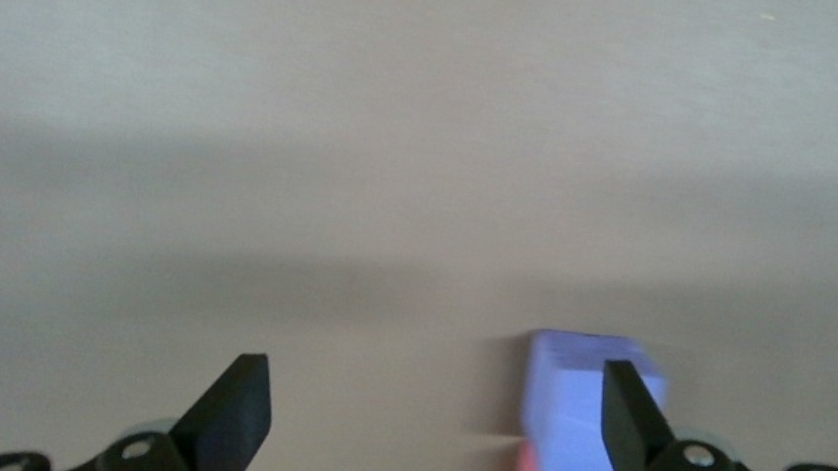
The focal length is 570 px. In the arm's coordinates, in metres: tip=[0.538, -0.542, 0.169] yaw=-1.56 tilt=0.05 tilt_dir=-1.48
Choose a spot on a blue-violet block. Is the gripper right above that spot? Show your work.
Blue-violet block: at (576, 398)
Where the gripper would land: (441, 254)
Error right in the picture ≈ 0.069 m
Error up in the picture ≈ -0.066 m
Picture right, in the arm's axes = (cos(yaw), sin(yaw)) = (cos(-1.56), sin(-1.56)) = (0.011, -1.000)
Picture up, in the arm's axes = (-sin(yaw), cos(yaw)) = (1.000, 0.011)
Move = error right × picture right + error up × picture up = 0.069 × (0.011, -1.000) + (-0.066) × (1.000, 0.011) = (-0.065, -0.070) m
New position = tip + move = (0.538, -0.542) + (-0.065, -0.070) = (0.473, -0.612) m
Length of the move = √((-0.065)² + (-0.070)²) = 0.096 m
Lined up (within 0.02 m)? 0.096 ≥ 0.02, so no
